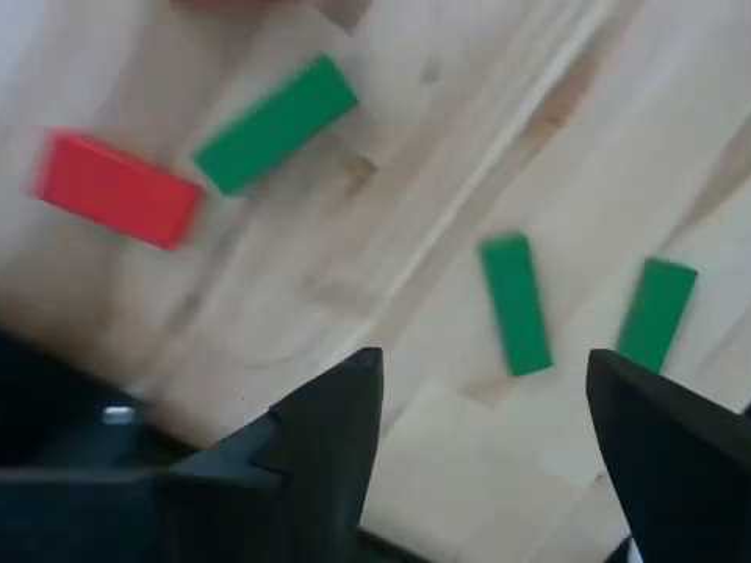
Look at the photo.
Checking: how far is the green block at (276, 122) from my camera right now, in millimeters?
Approximately 222mm.
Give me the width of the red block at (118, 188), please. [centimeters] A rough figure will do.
About 3cm, judging by the image.
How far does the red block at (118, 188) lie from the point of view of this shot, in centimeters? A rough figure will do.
Estimated at 22cm.
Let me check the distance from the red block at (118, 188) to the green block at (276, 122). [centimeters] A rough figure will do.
I'd say 8cm.
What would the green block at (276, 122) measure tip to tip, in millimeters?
75mm.
